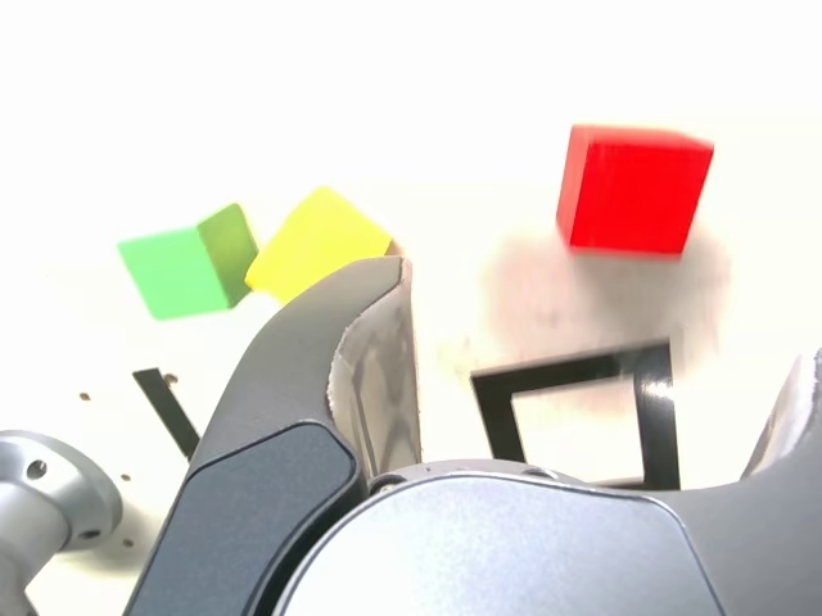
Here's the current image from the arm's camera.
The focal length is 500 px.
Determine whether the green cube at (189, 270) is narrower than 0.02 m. no
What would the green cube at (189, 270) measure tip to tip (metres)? 0.054 m
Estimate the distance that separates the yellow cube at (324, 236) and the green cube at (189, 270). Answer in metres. 0.059 m
